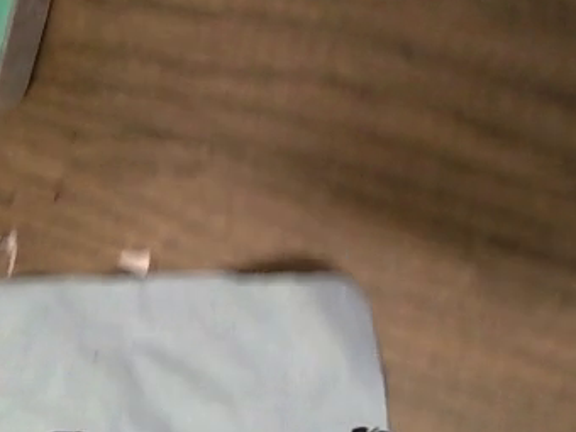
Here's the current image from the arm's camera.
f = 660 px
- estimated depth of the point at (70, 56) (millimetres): 163
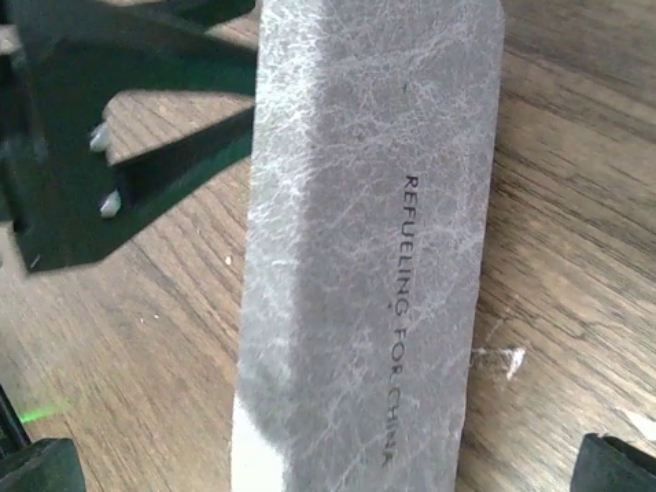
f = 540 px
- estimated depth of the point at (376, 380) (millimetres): 120
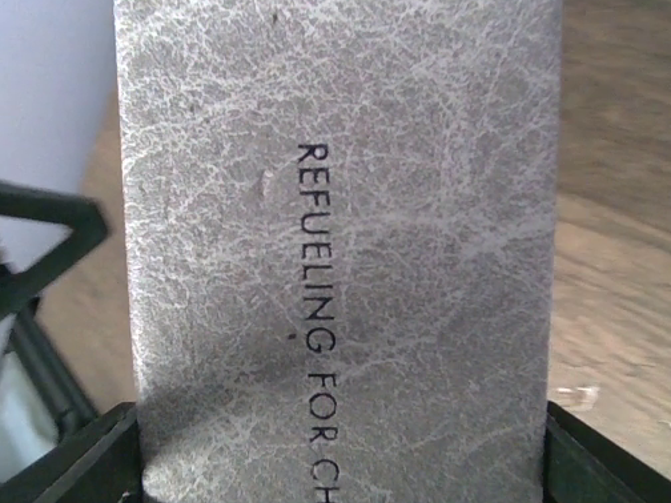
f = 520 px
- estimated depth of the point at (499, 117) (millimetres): 74
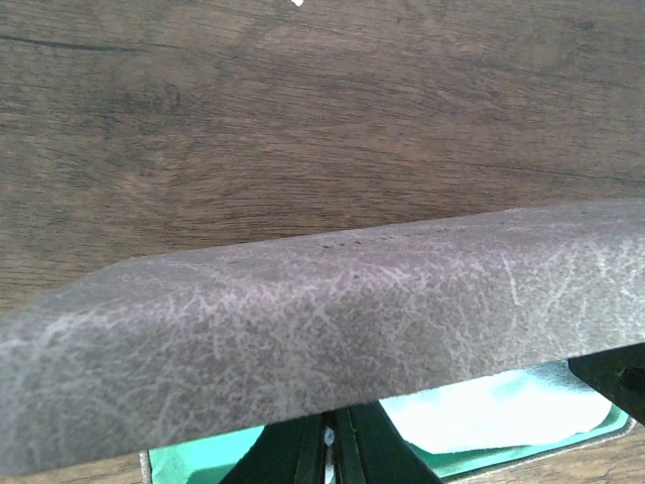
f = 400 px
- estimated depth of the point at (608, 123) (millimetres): 160
